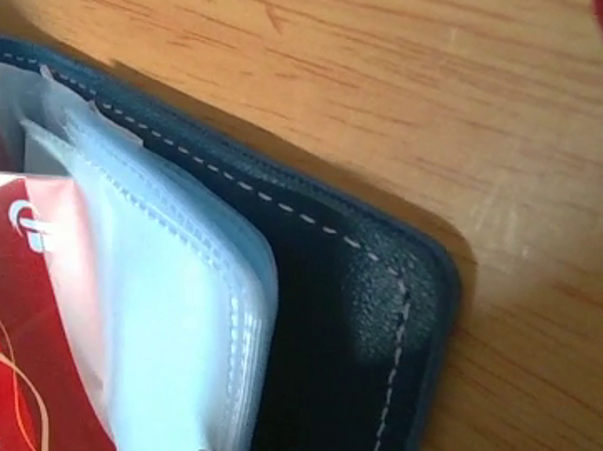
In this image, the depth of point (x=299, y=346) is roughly 7.9cm.
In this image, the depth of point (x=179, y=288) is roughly 8.3cm.
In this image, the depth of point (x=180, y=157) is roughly 8.3cm.
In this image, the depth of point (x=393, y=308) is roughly 6.7cm.
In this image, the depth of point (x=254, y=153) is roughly 7.5cm.
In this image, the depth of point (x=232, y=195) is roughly 7.8cm.
